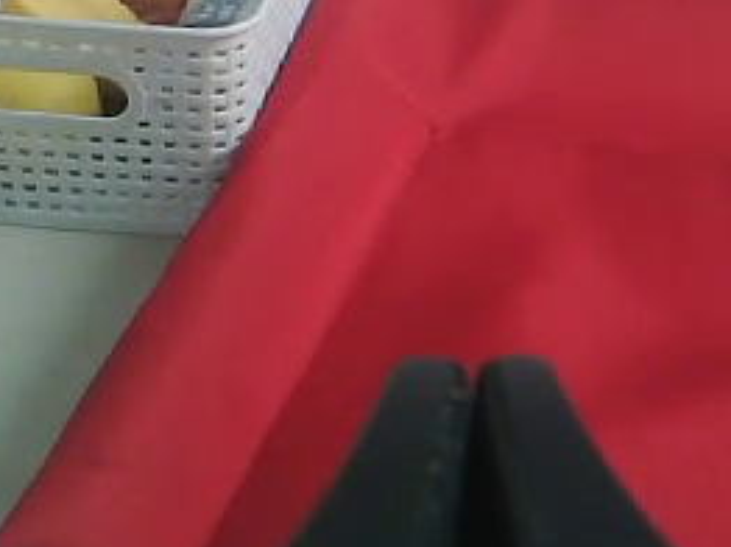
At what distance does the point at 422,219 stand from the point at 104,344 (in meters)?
0.118

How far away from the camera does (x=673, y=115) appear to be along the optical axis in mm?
549

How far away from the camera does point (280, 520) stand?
374 millimetres

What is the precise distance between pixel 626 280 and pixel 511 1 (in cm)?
20.1

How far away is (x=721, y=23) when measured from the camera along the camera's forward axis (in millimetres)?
614

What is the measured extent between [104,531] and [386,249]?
0.542ft

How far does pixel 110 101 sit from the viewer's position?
51.3 centimetres

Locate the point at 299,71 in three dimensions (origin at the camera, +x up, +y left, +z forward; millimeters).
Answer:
(79, 26, 538)

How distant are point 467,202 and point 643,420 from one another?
5.18 inches

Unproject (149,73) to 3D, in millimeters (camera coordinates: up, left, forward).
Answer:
(68, 74, 474)

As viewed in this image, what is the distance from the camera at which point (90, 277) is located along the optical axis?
0.497m

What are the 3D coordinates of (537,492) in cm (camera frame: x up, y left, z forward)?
(-1.4, -1.2, 9.4)

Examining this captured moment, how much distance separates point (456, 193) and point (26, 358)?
0.162 m

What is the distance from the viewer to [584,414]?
41.2 cm

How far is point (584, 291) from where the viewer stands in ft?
1.524

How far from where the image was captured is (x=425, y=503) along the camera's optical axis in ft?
0.306

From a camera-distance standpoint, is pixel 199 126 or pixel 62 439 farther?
pixel 199 126

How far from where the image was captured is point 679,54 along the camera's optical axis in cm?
59.0

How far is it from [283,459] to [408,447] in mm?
295
